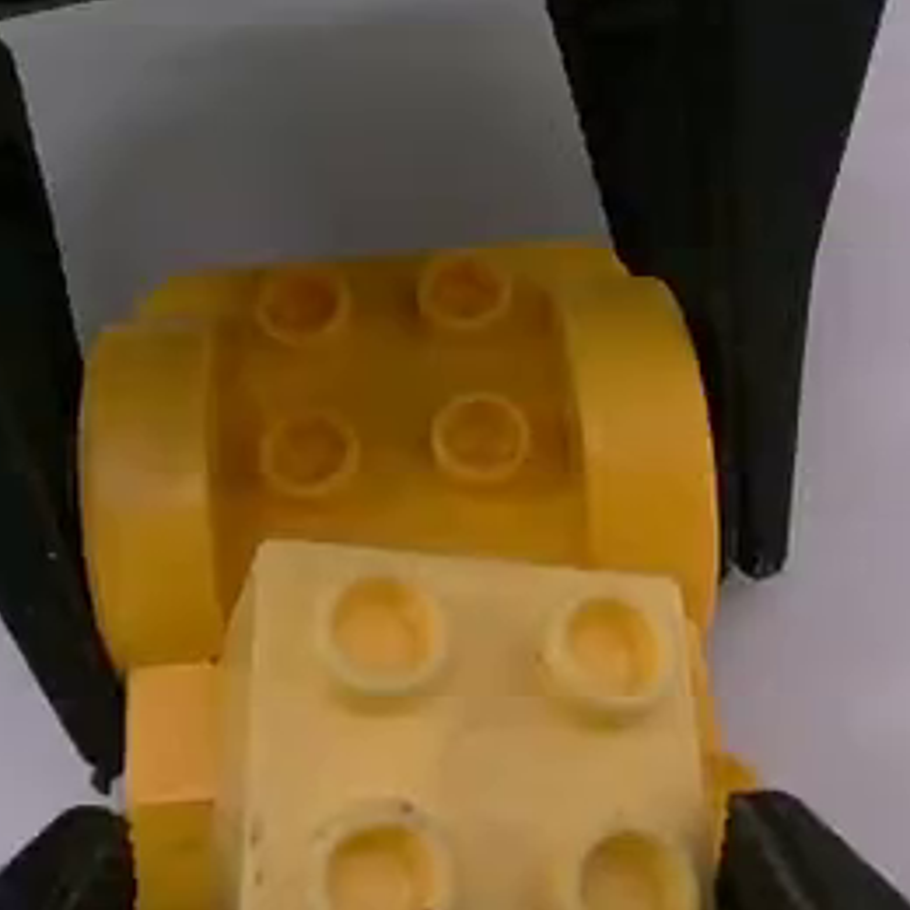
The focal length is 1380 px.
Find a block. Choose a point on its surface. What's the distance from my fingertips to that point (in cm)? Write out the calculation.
Where the fingertips would meet: at (434, 880), depth ≈ 9.5 cm
Block: at (495, 404), depth ≈ 12.1 cm
Ahead = object depth − fingertip depth = 12.1 − 9.5 = 2.6 cm
Right of the fingertips ≈ 0.6 cm
Down from the fingertips ≈ -3.2 cm
Total distance = √(ahead² + right² + down²) = √(2.6² + 0.6² + (-3.2)²) = 4.2 cm
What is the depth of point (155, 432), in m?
0.112
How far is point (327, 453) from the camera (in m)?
0.121
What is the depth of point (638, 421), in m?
0.114
